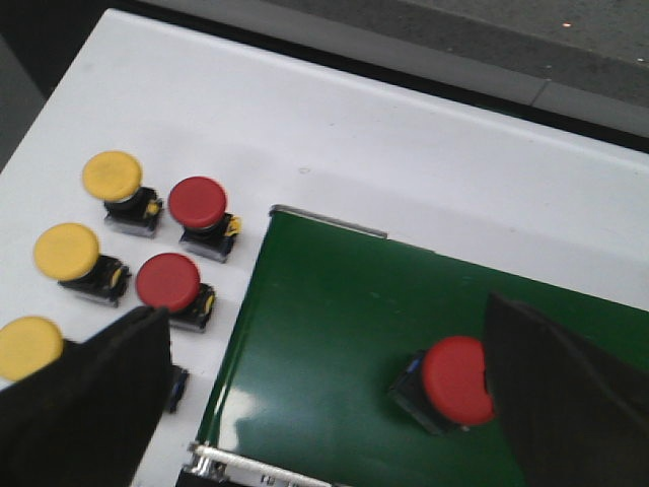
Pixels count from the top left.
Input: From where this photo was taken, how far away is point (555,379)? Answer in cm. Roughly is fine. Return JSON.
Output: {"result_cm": 9}
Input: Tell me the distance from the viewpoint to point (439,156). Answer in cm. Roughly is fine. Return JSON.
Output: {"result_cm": 44}
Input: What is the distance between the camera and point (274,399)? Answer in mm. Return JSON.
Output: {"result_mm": 282}
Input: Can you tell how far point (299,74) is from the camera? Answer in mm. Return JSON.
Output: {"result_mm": 468}
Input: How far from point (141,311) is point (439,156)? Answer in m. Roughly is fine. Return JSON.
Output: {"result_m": 0.37}
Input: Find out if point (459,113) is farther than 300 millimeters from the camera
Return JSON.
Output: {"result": true}
